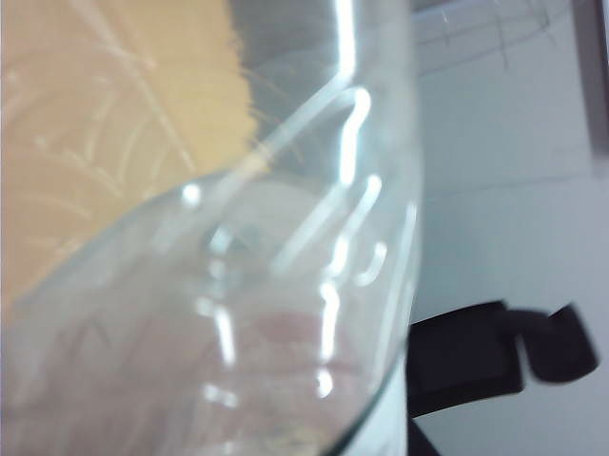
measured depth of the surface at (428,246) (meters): 1.65
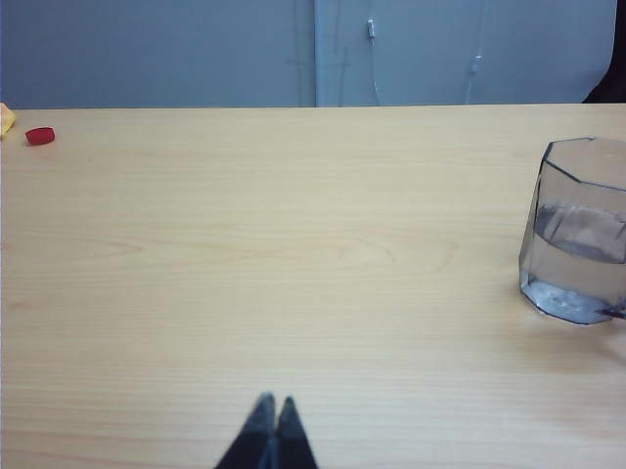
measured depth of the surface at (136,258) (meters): 0.38
